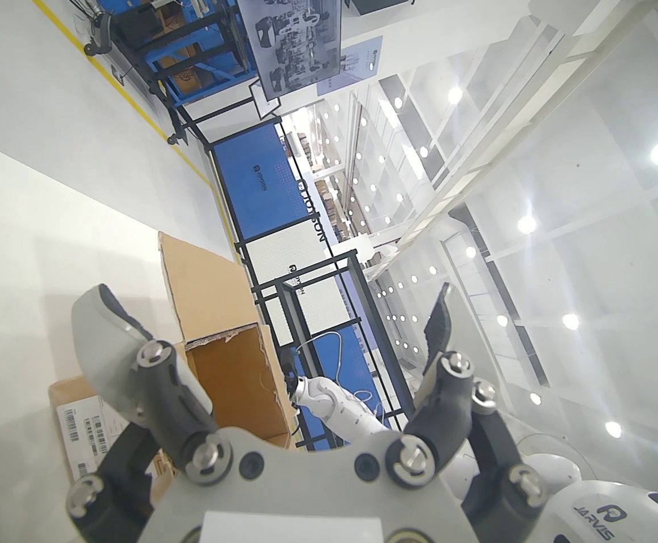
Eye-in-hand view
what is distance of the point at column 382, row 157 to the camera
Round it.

5.5 m

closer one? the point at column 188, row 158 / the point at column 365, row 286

the point at column 365, row 286

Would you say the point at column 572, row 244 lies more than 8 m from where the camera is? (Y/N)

N

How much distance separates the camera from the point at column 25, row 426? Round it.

0.2 m

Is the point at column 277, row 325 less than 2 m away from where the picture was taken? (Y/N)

N

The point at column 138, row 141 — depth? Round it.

1.9 m

